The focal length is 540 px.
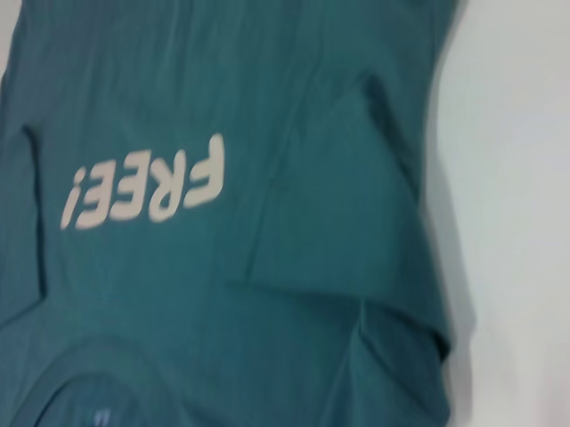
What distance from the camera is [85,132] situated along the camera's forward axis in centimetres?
48.3

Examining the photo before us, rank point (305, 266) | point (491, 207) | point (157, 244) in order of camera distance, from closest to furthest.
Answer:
point (491, 207)
point (305, 266)
point (157, 244)

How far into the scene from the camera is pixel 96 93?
49.0 centimetres

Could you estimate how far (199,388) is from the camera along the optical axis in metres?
0.323

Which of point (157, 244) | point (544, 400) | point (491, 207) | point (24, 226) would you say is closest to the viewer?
point (544, 400)

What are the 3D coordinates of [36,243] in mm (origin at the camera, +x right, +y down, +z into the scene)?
(-220, 24, 473)

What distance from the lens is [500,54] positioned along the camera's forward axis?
0.279 meters

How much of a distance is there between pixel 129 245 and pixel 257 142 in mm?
129

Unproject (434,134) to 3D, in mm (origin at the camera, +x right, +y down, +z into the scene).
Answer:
(76, -43, 288)

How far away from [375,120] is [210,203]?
0.130 meters

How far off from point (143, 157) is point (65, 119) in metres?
0.134

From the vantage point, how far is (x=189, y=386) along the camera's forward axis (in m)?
0.328

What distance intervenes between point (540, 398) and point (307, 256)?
13.4cm

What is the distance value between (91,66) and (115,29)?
0.134 ft

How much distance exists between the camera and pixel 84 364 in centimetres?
39.1

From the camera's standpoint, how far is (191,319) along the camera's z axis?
13.58 inches

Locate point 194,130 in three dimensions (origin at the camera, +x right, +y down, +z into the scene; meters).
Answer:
(-0.070, -0.063, 0.398)

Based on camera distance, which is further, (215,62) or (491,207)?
(215,62)

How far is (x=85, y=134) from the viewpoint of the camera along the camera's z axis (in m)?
0.481

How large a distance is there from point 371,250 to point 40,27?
1.639 feet

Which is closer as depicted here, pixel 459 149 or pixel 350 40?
pixel 459 149

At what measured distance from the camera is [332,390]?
273 mm
